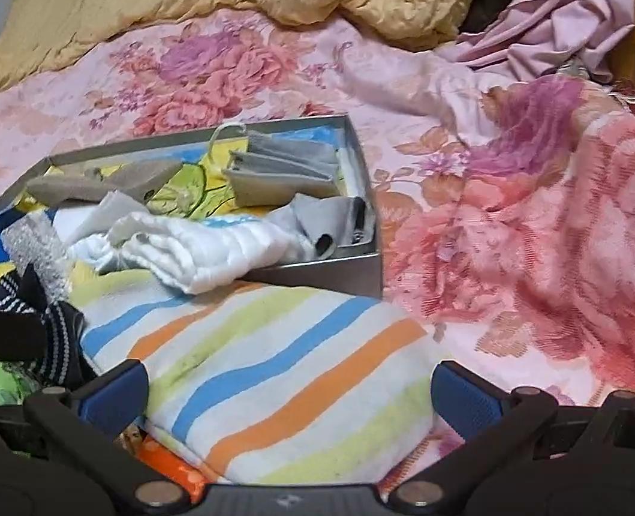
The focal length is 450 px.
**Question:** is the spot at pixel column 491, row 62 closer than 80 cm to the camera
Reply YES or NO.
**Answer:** YES.

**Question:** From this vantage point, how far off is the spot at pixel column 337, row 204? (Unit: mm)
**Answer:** Around 275 mm.

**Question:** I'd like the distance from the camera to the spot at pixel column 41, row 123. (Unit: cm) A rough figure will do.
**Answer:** Around 56 cm.

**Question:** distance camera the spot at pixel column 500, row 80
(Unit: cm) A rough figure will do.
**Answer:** Around 37 cm.

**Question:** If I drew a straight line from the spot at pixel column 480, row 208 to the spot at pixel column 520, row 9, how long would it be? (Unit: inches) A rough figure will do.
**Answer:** Around 12 in.

